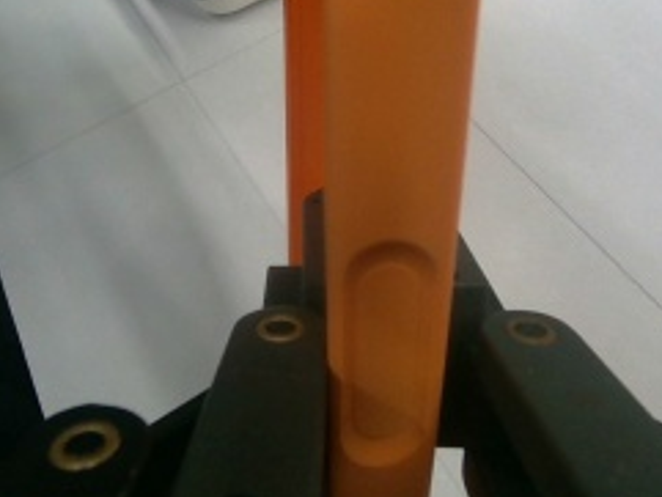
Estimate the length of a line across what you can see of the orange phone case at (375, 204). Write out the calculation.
True span: about 1.3 cm
Opposite edges: (325, 204), (457, 204)
Span in pixels = 457 - 325 = 132 px
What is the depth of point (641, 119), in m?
0.243
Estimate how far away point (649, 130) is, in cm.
23.9
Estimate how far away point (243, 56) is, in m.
0.291
